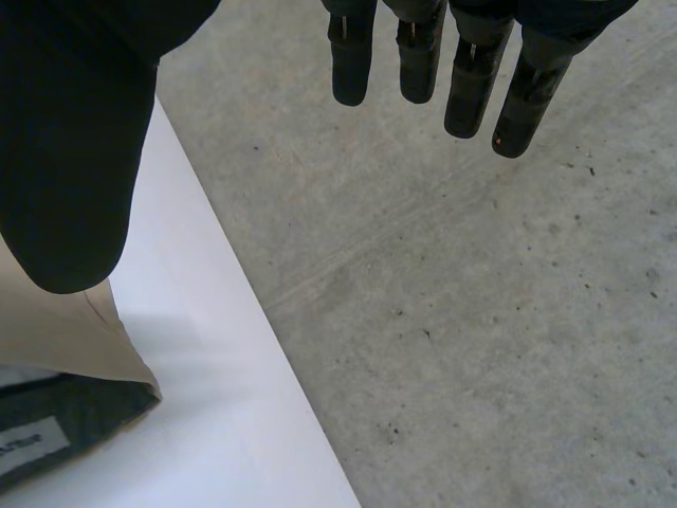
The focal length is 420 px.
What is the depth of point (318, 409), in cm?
51.2
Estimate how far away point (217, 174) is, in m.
0.62
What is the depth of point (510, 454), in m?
0.44
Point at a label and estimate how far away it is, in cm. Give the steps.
Pixel: (26, 443)
Edge pixels: (21, 426), (35, 459)
Size in pixels = sqrt((35 - 21)**2 + (459 - 426)**2) = 36 px
Real size ~ 1.7 cm
Distance from the camera = focal length * real size / size in pixels = 420 * 1.7 / 36 = 19.8 cm
